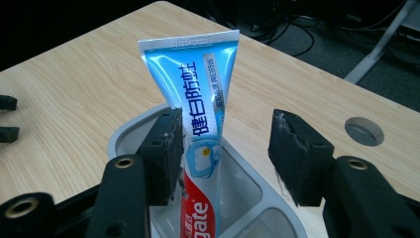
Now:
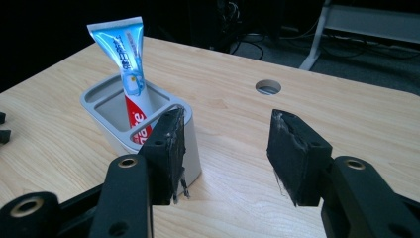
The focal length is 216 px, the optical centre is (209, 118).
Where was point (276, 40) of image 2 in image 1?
[335, 30]
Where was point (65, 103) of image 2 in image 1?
[89, 96]
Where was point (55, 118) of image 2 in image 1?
[75, 117]
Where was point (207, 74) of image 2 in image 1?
[276, 90]
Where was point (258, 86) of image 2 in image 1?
[346, 124]
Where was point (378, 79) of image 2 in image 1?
out of view
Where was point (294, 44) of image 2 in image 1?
[352, 37]
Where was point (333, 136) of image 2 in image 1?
out of view
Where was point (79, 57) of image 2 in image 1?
[113, 29]
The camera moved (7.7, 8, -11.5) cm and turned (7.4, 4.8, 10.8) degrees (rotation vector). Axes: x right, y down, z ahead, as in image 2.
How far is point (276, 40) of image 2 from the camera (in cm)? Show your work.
In image 1: (335, 30)
Lens distortion: small
Corrected for the turn = (335, 30) rotated by (-7.4, -4.8, -10.8) degrees = (292, 45)
Shift in x = 292 − 276 = 16 px
Pixels from centre = 292 − 209 = 83 px
Depth = (focal length × move right − pixels from centre × move ahead) ÷ shift = (216 × 7.7 − 83 × (-11.5)) ÷ 16 = (1663.2 − (-954.5)) ÷ 16 = 2617.7 ÷ 16 = 163.6 cm
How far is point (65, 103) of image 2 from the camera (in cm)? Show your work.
In image 1: (89, 96)
Lens distortion: small
Corrected for the turn = (89, 96) rotated by (-7.4, -4.8, -10.8) degrees = (64, 149)
Shift in y = 149 − 103 = 46 px
Pixels from centre = 149 − 118 = 31 px
Depth = (focal length × move down − pixels from centre × move ahead) ÷ shift = (216 × 8 − 31 × (-11.5)) ÷ 46 = (1728 − (-356.5)) ÷ 46 = 2084.5 ÷ 46 = 45.3 cm
